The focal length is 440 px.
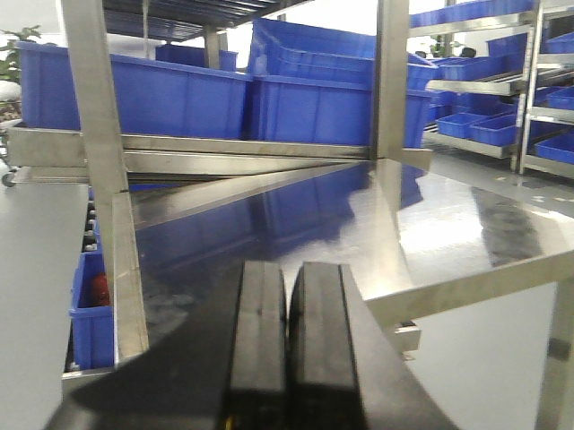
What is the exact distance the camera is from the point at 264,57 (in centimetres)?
111.7

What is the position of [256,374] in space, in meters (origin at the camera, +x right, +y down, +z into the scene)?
(-0.003, 0.030, 0.073)

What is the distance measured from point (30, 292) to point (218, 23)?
1547mm

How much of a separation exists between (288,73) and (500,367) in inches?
53.21

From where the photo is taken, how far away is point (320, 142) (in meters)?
1.028

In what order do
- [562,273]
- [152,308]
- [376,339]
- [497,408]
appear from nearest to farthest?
[376,339] < [152,308] < [562,273] < [497,408]

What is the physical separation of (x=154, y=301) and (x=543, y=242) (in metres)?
0.486

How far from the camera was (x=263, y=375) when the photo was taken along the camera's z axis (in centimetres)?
7.3

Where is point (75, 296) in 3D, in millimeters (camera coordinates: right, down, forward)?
(-578, 293, 1277)

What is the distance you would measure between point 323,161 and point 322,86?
169 mm

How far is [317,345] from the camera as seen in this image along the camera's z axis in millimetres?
82

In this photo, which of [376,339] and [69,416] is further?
[376,339]

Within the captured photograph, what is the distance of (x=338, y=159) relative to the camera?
102.2 cm

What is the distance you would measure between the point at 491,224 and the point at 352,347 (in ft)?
2.072

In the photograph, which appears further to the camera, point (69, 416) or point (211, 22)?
point (211, 22)

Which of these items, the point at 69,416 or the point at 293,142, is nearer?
the point at 69,416

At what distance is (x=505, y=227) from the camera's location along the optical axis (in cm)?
62.4

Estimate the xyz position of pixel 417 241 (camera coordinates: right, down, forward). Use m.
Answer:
(0.186, 0.062, 0.587)

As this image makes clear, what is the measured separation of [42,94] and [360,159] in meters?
0.675

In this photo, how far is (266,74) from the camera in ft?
3.322

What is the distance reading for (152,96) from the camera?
0.902 m

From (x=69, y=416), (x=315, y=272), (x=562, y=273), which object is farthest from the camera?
(x=562, y=273)

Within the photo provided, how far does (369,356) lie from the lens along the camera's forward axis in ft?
0.261
